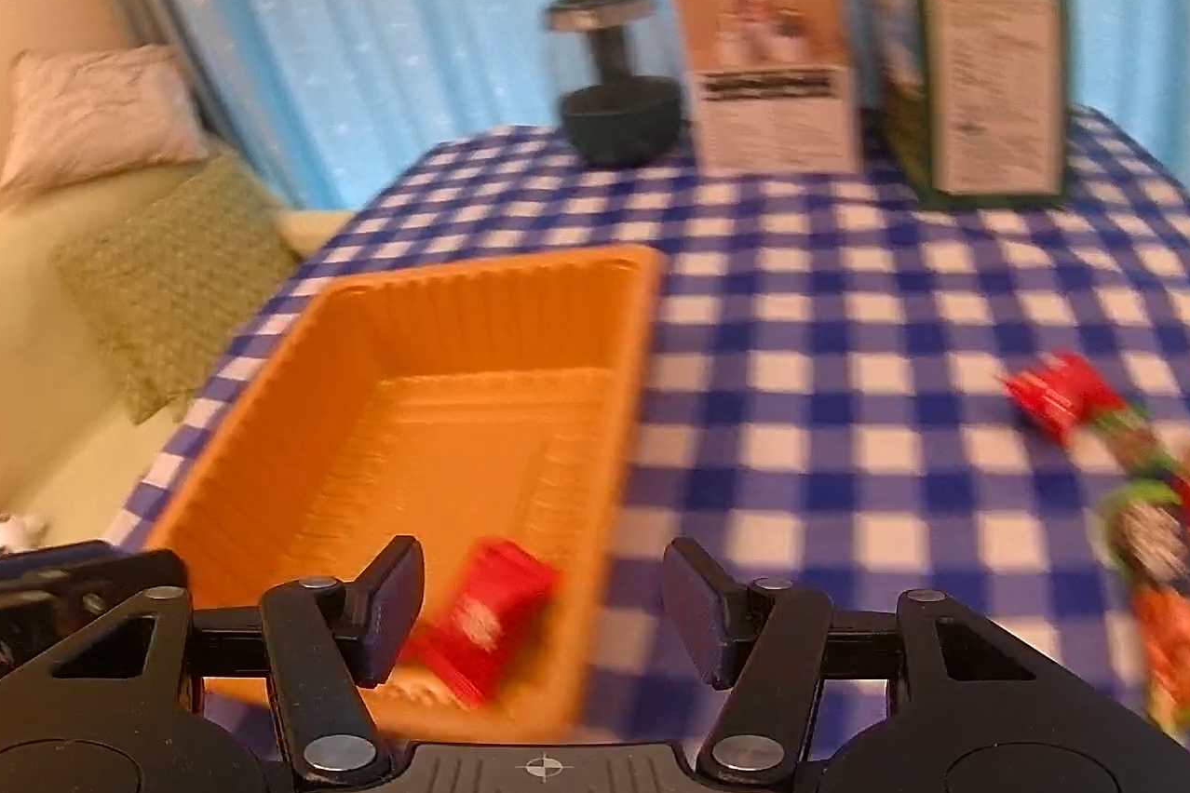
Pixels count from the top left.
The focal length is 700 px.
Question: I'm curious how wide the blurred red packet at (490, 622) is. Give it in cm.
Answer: ~3.4 centimeters.

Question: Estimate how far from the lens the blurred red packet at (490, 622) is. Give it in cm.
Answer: ~26.1 centimeters.

